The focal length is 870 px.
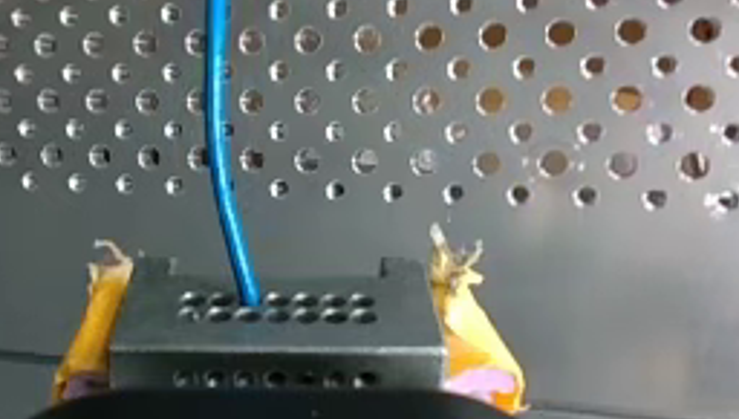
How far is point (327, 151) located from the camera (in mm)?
321

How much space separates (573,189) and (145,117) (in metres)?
0.161

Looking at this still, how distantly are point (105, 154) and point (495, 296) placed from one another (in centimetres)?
16.4

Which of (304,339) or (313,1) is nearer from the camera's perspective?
(304,339)

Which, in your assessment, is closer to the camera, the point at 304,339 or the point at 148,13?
the point at 304,339

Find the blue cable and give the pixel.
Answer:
(220, 76)

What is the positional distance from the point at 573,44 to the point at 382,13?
0.065 m

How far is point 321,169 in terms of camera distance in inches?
12.67

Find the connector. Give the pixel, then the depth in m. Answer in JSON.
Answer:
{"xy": [267, 348], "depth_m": 0.107}

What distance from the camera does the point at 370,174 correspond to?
1.043 ft

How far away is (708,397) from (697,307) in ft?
0.100

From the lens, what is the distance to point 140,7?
1.082 feet

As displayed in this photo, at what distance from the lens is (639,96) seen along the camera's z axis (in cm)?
29.7

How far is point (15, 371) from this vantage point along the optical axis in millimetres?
358

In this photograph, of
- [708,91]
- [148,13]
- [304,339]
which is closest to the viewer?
[304,339]

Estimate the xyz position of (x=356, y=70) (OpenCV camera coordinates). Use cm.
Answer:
(-0.5, -4.9, 31.6)

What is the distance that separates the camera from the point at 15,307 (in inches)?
13.97

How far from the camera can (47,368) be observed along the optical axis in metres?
0.354

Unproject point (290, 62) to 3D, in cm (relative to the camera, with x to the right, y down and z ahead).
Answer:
(-2.9, -5.4, 32.0)
